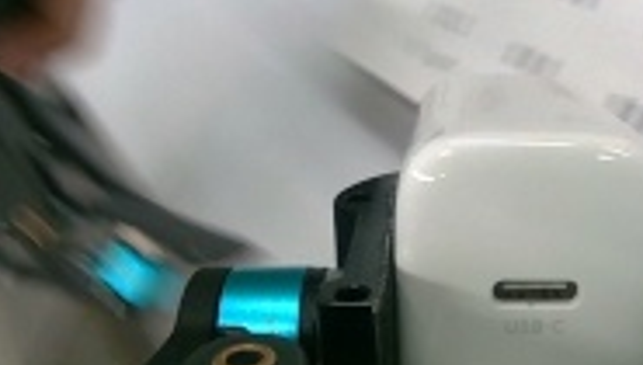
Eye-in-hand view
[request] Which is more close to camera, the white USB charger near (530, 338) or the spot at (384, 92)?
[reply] The white USB charger near (530, 338).
